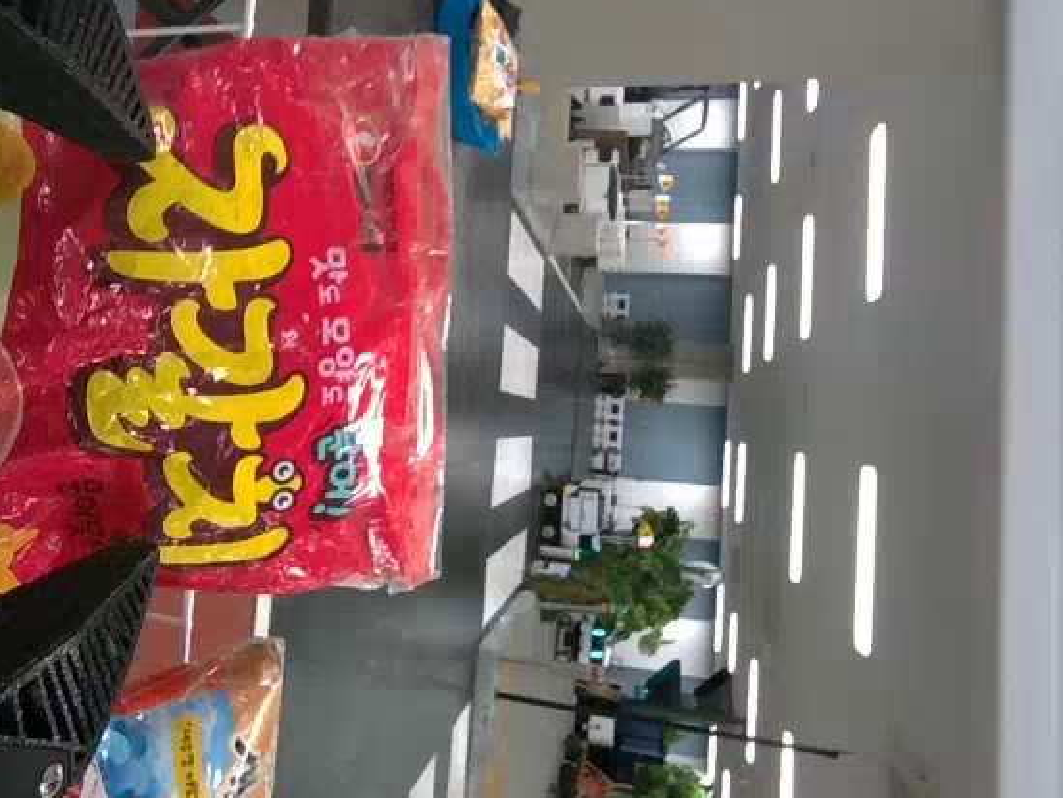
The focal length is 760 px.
Could you tell me the width of the red snack bag at (227,304)? I need it in inches. Roughly is fine. Tell me briefly. Answer: The red snack bag at (227,304) is approximately 5 in in width.
How far from the camera would you say the red snack bag at (227,304) is? I need it in inches. Roughly is fine. Tell me briefly. Answer: The red snack bag at (227,304) lies at roughly 7 in from the camera.
